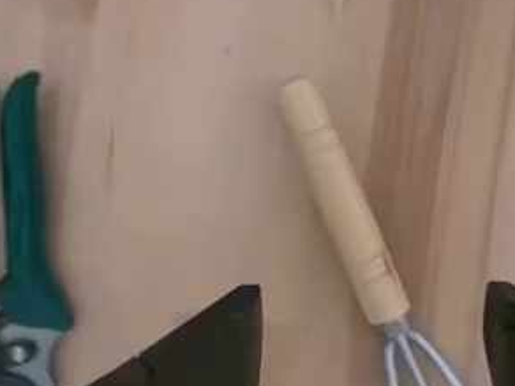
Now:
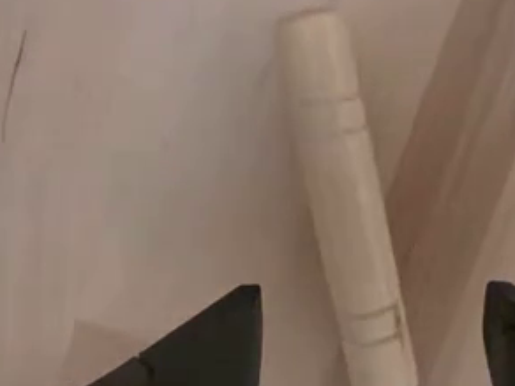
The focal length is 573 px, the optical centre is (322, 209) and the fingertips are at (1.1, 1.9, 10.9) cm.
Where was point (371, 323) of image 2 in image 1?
[368, 266]
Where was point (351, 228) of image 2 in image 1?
[343, 207]
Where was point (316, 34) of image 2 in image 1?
[298, 91]
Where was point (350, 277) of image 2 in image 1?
[348, 239]
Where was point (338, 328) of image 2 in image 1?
[348, 277]
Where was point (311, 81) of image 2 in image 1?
[300, 121]
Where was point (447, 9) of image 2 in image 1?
[376, 63]
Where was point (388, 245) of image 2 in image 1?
[370, 215]
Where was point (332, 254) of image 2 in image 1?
[335, 228]
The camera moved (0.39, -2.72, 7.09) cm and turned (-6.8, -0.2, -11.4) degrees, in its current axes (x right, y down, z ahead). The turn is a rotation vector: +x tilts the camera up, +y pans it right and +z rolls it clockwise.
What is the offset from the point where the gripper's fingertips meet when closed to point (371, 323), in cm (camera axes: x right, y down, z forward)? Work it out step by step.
In image 1: (368, 266)
Lens distortion: small
With the camera's turn undone = (368, 266) rotated by (6.8, 0.2, 11.4) degrees = (364, 206)
Shift in y = 206 - 323 = -117 px
Pixels from centre = 206 - 209 = -3 px
Depth = (focal length · move down - pixels from centre · move ahead) / shift = (573 · (-2.72) - (-3) · 7.09) / (-117) = (-1558.56 - (-21.27)) / (-117) = -1537.29 / (-117) = 13.1 cm
Right of the camera = (x - centre x) · depth / focal length = (371 - 322) · 13.1 / 573 = 1.1 cm
Down from the camera = (y - centre y) · depth / focal length = (323 - 209) · 13.1 / 573 = 2.6 cm
Offset = (right, down, depth) - fingertips = (1.1, 2.6, 13.1) - (1.1, 1.9, 10.9) = (0.0, 0.7, 2.2) cm
Between the fingers? no
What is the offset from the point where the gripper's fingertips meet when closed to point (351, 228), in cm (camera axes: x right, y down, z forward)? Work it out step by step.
In image 1: (343, 207)
Lens distortion: small
With the camera's turn undone = (343, 207) rotated by (6.8, 0.2, 11.4) degrees = (352, 144)
Shift in y = 144 - 228 = -84 px
Pixels from centre = 144 - 209 = -65 px
Depth = (focal length · move down - pixels from centre · move ahead) / shift = (573 · (-2.72) - (-65) · 7.09) / (-84) = (-1558.56 - (-460.85)) / (-84) = -1097.71 / (-84) = 13.1 cm
Right of the camera = (x - centre x) · depth / focal length = (351 - 322) · 13.1 / 573 = 0.7 cm
Down from the camera = (y - centre y) · depth / focal length = (228 - 209) · 13.1 / 573 = 0.4 cm
Offset = (right, down, depth) - fingertips = (0.7, 0.4, 13.1) - (1.1, 1.9, 10.9) = (-0.4, -1.5, 2.2) cm
Between the fingers? no
